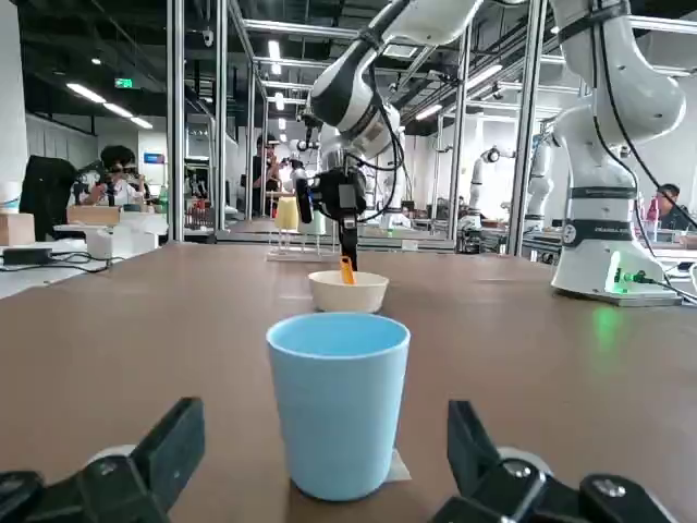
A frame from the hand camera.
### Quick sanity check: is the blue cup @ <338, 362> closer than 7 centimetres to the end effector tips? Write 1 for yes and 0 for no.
1

